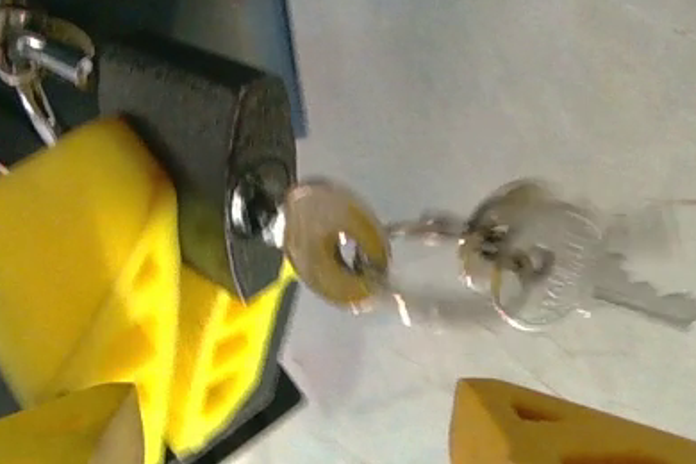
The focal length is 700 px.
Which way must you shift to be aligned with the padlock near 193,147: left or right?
left
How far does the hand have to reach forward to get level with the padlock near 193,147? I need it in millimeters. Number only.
13
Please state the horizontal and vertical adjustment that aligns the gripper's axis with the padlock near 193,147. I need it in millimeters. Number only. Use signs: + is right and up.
(-13, 34)
